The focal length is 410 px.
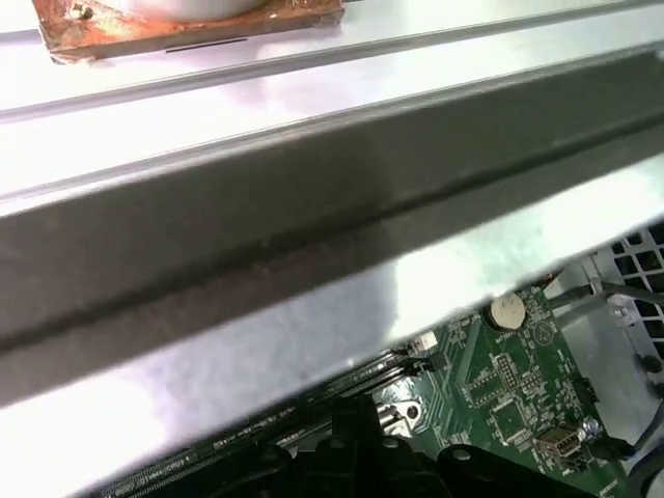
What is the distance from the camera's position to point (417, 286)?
0.112 ft

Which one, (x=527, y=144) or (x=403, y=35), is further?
(x=403, y=35)

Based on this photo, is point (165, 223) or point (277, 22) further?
point (277, 22)

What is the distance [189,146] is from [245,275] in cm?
19.7

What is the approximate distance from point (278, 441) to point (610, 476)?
16.8 cm

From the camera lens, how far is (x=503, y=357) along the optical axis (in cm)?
20.4

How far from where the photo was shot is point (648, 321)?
23.7cm

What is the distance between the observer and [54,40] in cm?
19.2

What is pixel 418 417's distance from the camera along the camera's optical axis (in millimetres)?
185

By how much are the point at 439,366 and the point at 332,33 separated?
0.20m

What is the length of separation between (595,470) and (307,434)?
14.6cm

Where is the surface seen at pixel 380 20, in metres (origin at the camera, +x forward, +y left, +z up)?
(0.257, -0.032, 0.147)

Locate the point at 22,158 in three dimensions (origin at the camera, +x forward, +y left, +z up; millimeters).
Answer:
(185, 140, 43)

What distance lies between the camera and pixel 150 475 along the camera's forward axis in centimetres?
15.4

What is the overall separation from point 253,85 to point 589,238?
0.22 meters

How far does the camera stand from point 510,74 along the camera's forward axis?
27.6 cm

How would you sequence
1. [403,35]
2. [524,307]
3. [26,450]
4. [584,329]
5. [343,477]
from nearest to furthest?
[26,450] < [343,477] < [524,307] < [584,329] < [403,35]

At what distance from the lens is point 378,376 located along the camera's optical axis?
182 mm

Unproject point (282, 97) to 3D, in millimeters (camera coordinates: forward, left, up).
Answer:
(227, 26, 87)

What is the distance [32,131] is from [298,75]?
5.33 inches

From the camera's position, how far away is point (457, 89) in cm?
26.1

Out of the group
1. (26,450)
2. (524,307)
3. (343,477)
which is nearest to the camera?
(26,450)
